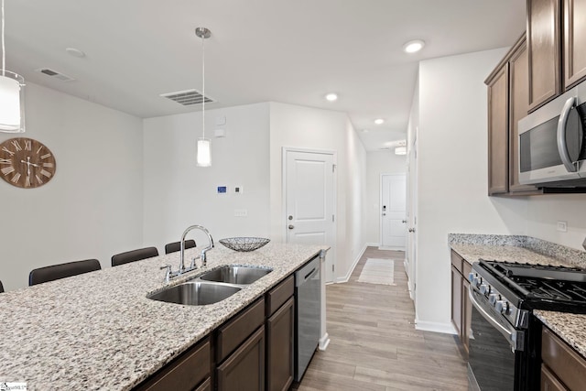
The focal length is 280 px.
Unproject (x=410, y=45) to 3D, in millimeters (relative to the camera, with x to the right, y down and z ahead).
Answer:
(1089, -1389, 2590)

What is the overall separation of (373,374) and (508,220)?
1.88m

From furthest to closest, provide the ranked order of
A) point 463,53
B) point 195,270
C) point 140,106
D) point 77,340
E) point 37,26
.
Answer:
point 140,106, point 463,53, point 37,26, point 195,270, point 77,340

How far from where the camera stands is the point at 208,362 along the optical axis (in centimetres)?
105

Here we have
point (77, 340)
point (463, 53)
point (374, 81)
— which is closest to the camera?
point (77, 340)

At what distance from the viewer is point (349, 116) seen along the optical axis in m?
4.88

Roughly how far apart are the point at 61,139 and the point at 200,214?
2108mm

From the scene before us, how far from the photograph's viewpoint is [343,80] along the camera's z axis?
3381 mm

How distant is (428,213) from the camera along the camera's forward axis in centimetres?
288

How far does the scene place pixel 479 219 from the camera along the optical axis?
2727mm

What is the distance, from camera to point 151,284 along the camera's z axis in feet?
5.06

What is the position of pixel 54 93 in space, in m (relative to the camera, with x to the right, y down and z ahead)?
(-3.14, -1.34, 3.68)

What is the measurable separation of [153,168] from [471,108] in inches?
188

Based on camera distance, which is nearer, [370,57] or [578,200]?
[578,200]

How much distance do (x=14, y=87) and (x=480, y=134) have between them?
3495 mm

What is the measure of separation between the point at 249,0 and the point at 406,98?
8.94ft

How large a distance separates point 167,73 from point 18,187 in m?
2.24

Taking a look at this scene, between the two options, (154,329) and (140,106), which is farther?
(140,106)

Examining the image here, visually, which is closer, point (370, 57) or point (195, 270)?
point (195, 270)

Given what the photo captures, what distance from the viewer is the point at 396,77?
10.8 feet

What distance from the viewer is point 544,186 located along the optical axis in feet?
5.58

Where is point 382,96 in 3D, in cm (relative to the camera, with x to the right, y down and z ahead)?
(125, -138, 391)

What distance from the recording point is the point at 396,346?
2.61 meters
